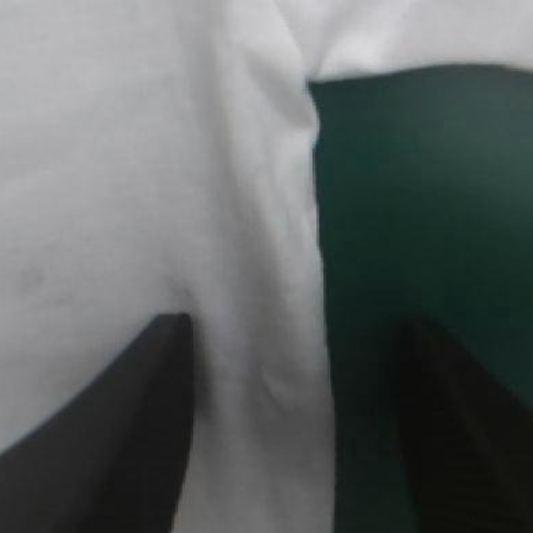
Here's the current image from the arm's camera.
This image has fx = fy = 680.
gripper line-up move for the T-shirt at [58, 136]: Left: 4.1 centimeters, up: 4.0 centimeters
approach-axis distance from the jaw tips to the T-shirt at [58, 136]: 0.9 centimeters
